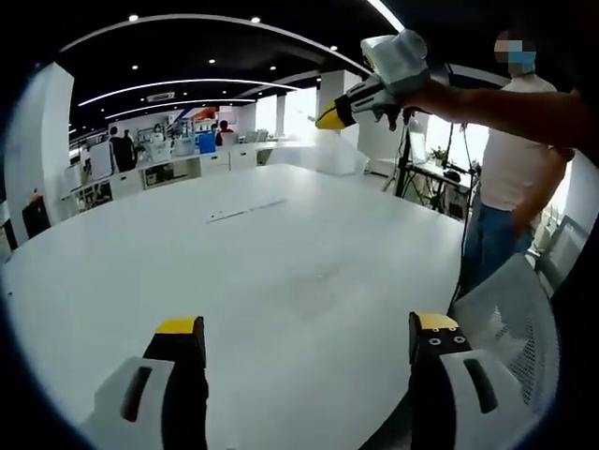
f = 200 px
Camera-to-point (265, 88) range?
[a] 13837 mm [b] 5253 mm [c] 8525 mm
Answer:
b
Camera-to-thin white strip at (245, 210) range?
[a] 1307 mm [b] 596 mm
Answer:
b
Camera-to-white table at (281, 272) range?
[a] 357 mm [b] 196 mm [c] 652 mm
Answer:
a
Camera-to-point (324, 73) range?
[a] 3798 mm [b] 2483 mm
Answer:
a
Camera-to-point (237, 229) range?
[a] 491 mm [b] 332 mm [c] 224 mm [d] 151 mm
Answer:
a
